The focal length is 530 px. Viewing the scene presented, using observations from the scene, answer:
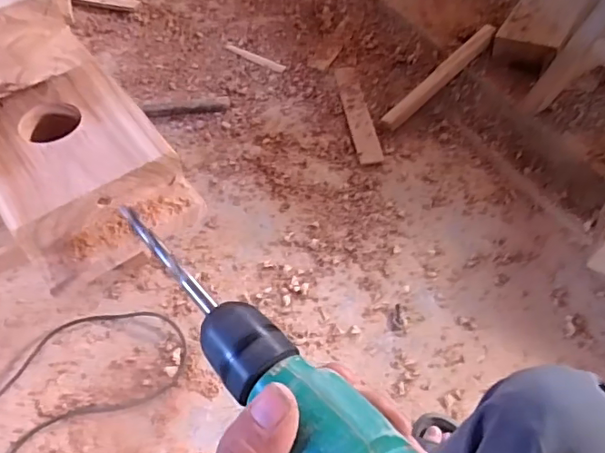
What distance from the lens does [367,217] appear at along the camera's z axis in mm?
1150

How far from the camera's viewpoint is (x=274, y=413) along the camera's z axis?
0.229 m

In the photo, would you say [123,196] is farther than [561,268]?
No

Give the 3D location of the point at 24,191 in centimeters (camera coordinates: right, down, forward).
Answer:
(-18.4, -2.4, 35.3)

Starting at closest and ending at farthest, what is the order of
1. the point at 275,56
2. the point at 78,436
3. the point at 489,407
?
the point at 489,407, the point at 78,436, the point at 275,56

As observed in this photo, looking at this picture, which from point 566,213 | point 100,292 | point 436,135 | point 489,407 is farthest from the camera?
point 436,135

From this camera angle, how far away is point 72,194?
1.151ft

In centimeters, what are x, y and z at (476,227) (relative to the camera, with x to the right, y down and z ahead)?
(37.2, 0.2, 114.5)

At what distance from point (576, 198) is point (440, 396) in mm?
534

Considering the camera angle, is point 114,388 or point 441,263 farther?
point 441,263

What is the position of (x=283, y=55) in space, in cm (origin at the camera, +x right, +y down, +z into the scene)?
(-5.2, -47.4, 147.8)

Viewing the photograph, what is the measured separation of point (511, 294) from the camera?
105.2 centimetres

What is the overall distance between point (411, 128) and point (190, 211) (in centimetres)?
103.9

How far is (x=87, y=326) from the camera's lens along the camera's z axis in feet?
3.301

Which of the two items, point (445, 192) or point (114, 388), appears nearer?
point (114, 388)

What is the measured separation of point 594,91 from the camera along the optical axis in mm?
1240

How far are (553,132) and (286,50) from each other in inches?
28.83

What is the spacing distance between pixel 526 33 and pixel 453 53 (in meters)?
0.170

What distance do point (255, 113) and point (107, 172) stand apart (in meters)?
1.013

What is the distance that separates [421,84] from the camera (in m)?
1.344

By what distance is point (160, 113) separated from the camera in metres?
1.351

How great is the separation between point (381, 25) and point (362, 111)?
0.320m

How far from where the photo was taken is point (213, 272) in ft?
3.606
